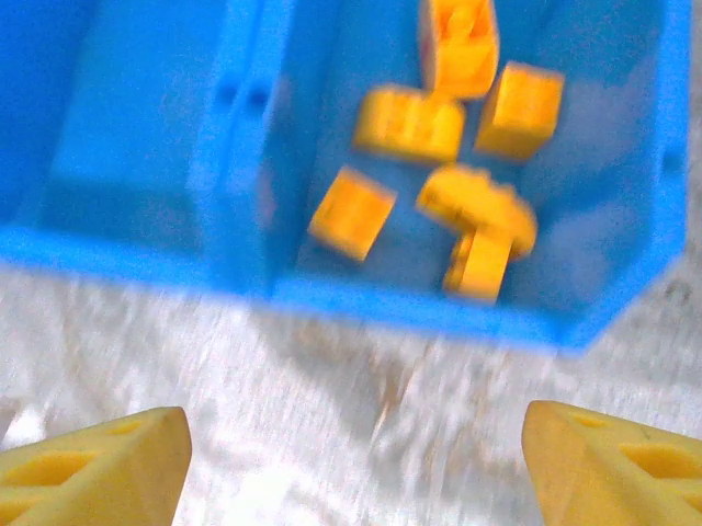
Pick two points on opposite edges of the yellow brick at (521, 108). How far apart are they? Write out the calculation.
Real size ≈ 5.0 cm
Edges: (509, 158), (532, 66)
Size in pixels = √((532 - 509)² + (158 - 66)²) = 95 px
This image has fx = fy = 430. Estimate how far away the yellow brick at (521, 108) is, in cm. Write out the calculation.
Distance = focal length × real size / size in pixels = 430 × 5.0 / 95 = 22.6 cm
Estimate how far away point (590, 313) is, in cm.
16.8
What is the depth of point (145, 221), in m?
0.246
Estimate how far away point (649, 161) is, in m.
0.148
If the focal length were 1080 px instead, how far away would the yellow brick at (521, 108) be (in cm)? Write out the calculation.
Distance = focal length × real size / size in pixels = 1080 × 5.0 / 95 = 56.8 cm
